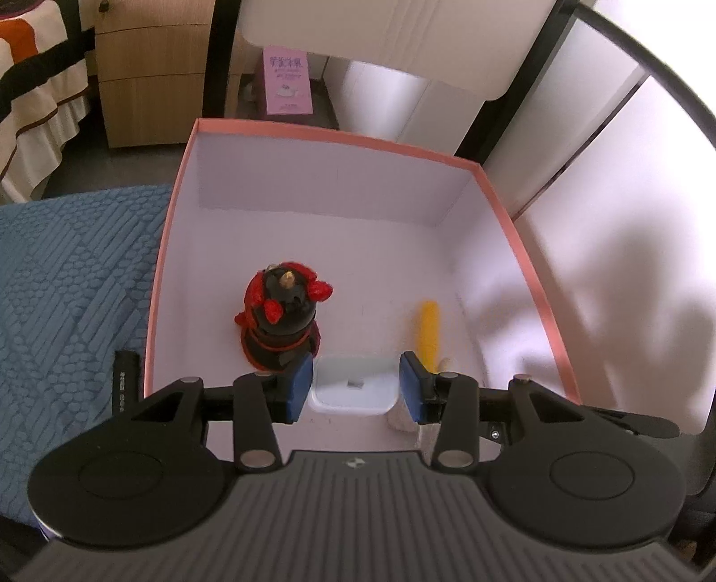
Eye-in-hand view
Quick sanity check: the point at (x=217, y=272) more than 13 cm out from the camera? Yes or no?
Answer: yes
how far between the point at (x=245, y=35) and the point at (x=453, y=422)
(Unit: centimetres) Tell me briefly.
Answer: approx 30.6 cm
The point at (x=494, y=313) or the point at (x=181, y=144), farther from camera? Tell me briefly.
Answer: It would be the point at (x=181, y=144).
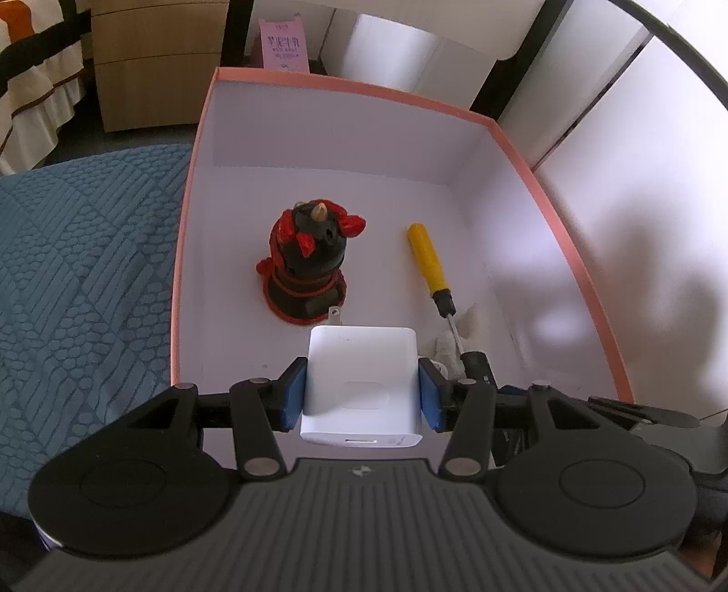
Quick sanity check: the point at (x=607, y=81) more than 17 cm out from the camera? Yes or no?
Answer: yes
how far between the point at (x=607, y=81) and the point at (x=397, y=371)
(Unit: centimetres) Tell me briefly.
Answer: approx 36.8 cm
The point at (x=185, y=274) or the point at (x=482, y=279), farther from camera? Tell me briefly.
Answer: It would be the point at (x=482, y=279).
